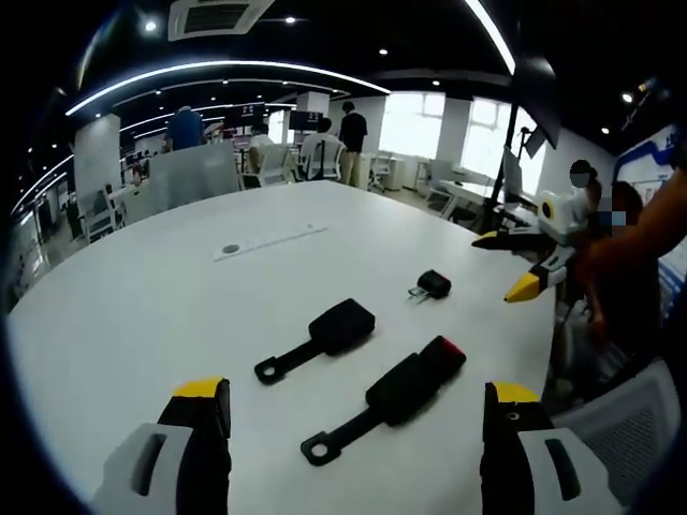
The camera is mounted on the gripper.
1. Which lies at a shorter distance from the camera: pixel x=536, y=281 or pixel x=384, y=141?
pixel x=536, y=281
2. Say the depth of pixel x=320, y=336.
about 25.7 cm
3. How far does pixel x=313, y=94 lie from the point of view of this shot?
about 468.1 cm
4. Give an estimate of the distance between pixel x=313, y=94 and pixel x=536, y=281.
about 672.7 cm
